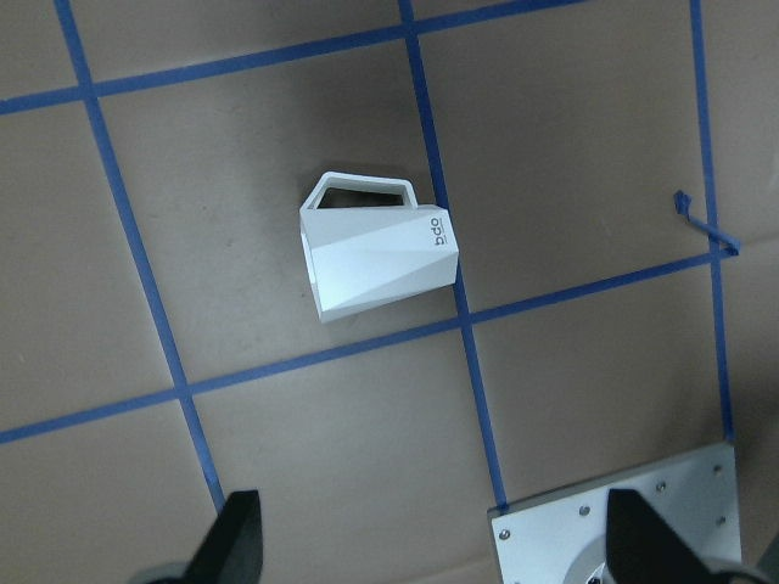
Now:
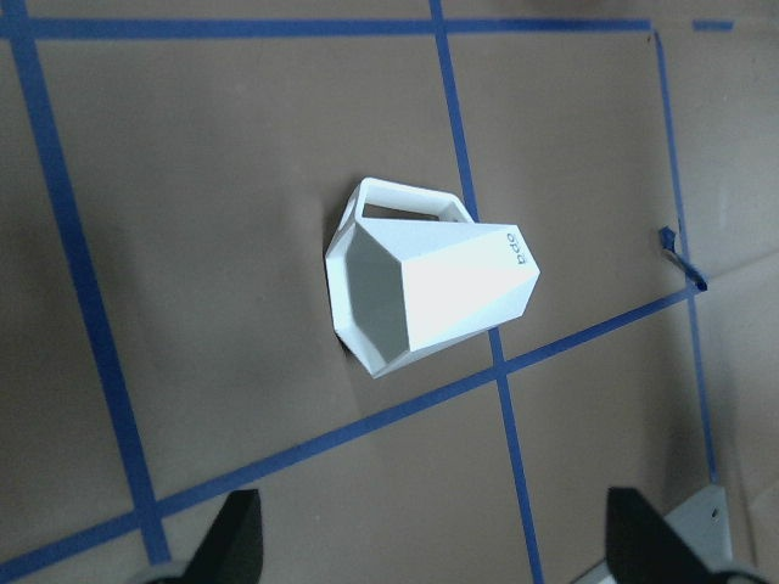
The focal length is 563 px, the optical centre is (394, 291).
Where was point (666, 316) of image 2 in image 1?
[678, 280]
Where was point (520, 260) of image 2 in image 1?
[438, 242]
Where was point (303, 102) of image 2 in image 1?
[283, 113]
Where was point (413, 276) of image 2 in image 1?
[323, 259]
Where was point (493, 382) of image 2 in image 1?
[457, 329]
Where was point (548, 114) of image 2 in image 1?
[531, 92]
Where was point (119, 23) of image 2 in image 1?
[148, 75]
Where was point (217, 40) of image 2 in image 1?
[215, 76]
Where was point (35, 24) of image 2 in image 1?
[97, 86]
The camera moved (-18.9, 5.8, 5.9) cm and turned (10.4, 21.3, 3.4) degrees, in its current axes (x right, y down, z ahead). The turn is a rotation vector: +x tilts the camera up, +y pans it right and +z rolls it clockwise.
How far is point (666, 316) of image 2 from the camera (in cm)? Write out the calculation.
In image 1: (678, 280)
Lens distortion: small
With the camera's turn undone = (678, 280) rotated by (-10.4, -21.3, -3.4) degrees = (451, 370)
Parallax in x = 451 - 666 = -215 px
Pixels from centre = 451 - 394 = 57 px
Depth = (focal length · move right - pixels from centre · move ahead) / parallax = (563 · (-18.9) - 57 · 5.9) / (-215) = (-10640.7 - 336.3) / (-215) = -10977 / (-215) = 51.1 cm
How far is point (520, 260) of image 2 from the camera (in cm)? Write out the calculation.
In image 1: (438, 242)
Lens distortion: small
With the camera's turn undone = (438, 242) rotated by (-10.4, -21.3, -3.4) degrees = (223, 350)
Parallax in x = 223 - 520 = -297 px
Pixels from centre = 223 - 394 = -171 px
Depth = (focal length · move right - pixels from centre · move ahead) / parallax = (563 · (-18.9) - (-171) · 5.9) / (-297) = (-10640.7 - (-1008.9)) / (-297) = -9631.8 / (-297) = 32.4 cm
